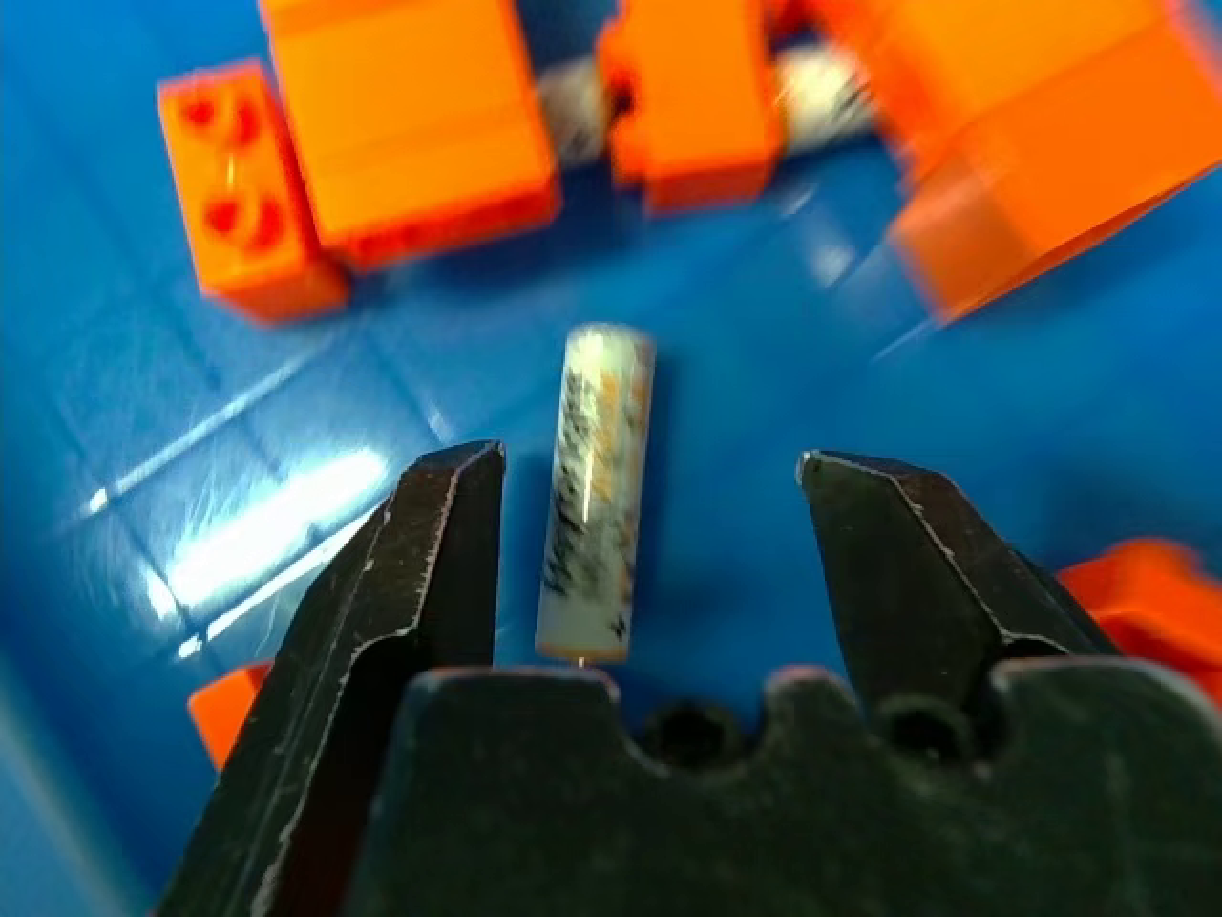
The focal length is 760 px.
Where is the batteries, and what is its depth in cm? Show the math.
Location: (594, 488)
Edges: (553, 491), (641, 499)
Size in the image = √((641 − 553)² + (499 − 491)²) = 88 px
True size ≈ 1.3 cm
Distance = focal length × true size ÷ size in the image = 760 × 1.3 ÷ 88 = 11.2 cm
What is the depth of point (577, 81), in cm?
11.0
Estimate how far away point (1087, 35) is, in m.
0.09
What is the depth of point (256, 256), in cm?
10.1
